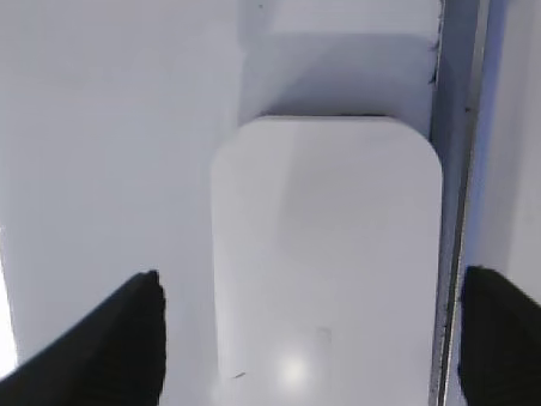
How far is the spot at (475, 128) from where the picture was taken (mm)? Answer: 171mm
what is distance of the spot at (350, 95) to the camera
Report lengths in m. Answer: 0.171m
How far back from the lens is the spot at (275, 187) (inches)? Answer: 6.0in
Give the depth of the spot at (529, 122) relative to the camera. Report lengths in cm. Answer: 17.7cm
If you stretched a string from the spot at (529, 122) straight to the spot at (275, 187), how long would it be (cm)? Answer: 8.5cm
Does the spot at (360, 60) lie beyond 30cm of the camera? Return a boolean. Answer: False
